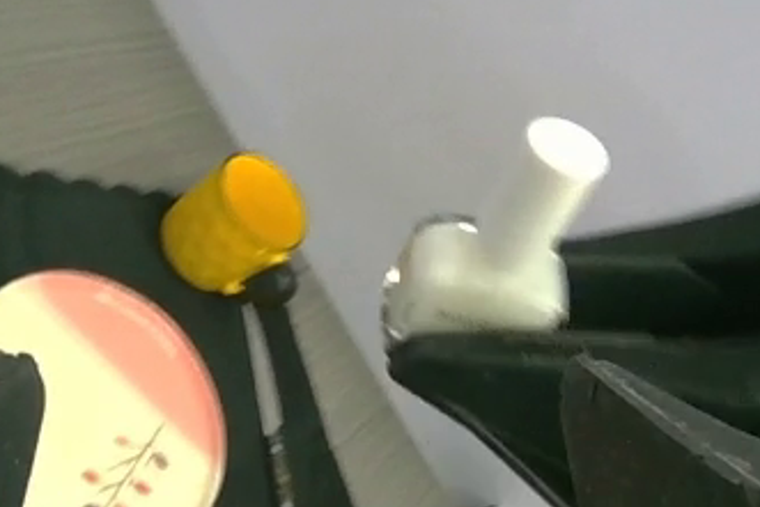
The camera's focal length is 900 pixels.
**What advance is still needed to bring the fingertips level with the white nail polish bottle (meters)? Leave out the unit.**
0.036

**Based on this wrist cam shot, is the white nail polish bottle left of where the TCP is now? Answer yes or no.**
no

